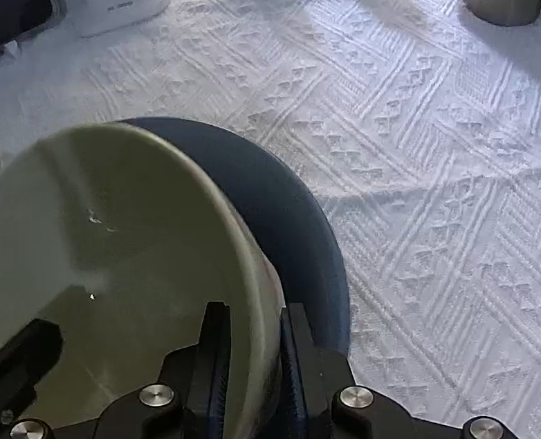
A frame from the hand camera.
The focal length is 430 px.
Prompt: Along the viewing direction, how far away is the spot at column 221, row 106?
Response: Around 28.5 cm

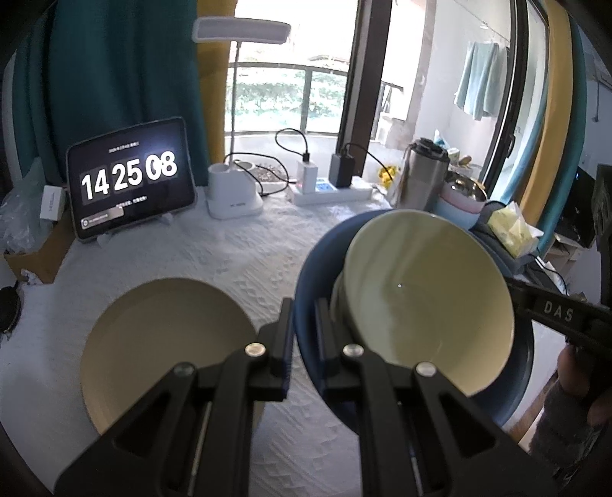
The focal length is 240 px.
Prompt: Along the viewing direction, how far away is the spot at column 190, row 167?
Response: Around 37.9 cm

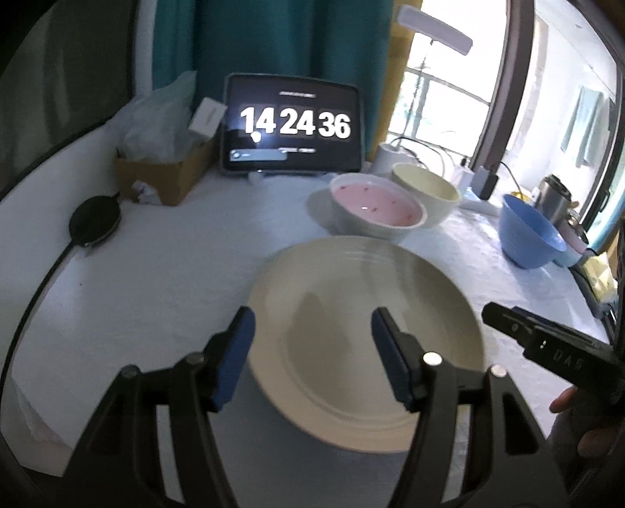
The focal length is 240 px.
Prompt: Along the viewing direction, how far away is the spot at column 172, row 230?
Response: Around 25.9 cm

